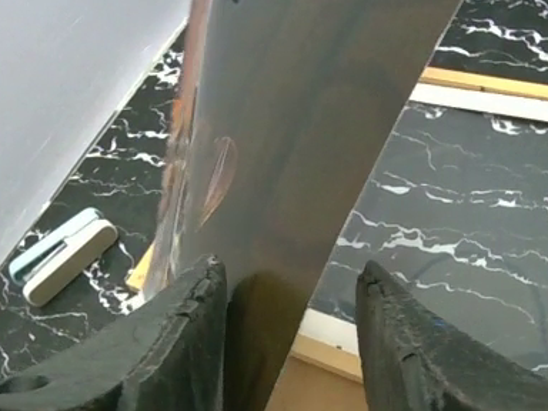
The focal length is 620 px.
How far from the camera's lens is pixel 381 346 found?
0.102 metres

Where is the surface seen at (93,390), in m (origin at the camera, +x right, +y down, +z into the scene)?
(-0.020, 0.021, 0.070)

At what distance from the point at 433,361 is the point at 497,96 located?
586mm

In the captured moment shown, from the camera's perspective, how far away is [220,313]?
0.449ft

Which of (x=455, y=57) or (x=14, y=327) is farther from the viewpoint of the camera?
(x=455, y=57)

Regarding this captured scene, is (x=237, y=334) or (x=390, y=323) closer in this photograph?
(x=390, y=323)

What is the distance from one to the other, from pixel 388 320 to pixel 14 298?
597mm

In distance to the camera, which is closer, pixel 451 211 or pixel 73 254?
pixel 451 211

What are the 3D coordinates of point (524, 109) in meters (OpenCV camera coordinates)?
(0.248, -0.095, 0.598)

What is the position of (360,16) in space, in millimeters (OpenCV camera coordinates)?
(21, -46, 149)

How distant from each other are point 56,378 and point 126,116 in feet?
2.301

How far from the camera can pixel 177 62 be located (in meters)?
0.789

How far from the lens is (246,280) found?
142 mm

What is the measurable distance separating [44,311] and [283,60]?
50.6cm

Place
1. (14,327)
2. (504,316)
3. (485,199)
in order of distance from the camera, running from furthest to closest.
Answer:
(14,327) → (485,199) → (504,316)

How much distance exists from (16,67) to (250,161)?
1.848 ft

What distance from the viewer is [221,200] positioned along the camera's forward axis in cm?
17.1

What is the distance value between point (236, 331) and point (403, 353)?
0.182ft

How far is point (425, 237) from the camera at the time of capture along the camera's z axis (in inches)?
21.46

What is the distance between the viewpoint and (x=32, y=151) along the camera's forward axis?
68.3cm

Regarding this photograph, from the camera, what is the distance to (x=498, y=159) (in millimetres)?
574

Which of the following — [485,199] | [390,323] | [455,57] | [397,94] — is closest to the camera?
[390,323]

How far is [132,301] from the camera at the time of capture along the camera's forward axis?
1.924ft
